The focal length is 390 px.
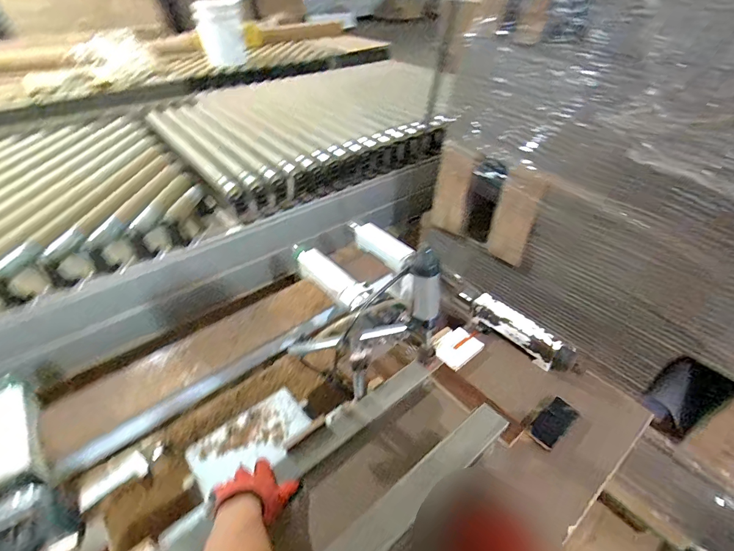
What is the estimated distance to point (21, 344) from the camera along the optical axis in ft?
3.72

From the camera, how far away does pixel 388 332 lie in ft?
2.36

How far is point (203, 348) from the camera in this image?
2.998ft

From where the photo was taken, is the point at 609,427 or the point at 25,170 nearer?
the point at 609,427

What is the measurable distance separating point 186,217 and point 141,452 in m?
0.73

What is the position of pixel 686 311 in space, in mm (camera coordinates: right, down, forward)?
(761, 87, 924)

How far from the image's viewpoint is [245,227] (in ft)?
4.58

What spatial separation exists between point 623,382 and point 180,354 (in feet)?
3.95

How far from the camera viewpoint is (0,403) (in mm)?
743

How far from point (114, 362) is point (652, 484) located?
5.683 ft

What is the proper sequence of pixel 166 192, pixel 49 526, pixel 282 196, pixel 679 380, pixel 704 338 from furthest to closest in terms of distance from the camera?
pixel 282 196 → pixel 166 192 → pixel 679 380 → pixel 704 338 → pixel 49 526

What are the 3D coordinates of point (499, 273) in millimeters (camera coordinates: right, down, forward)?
(438, -7, 1276)

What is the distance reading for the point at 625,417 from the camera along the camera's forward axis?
71.2 centimetres

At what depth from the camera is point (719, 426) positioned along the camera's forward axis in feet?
3.11

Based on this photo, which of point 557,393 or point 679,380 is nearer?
point 557,393

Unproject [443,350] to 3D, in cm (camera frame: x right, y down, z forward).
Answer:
(16.3, 15.9, 82.1)

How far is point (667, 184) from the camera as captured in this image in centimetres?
86.3

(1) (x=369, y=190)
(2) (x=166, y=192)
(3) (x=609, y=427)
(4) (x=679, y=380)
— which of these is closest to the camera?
(3) (x=609, y=427)

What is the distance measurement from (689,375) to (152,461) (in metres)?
1.39

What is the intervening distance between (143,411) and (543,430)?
82.2 cm

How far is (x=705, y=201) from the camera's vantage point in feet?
2.71

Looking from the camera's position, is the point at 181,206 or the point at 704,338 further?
the point at 181,206

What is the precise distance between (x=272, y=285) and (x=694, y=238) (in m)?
1.33
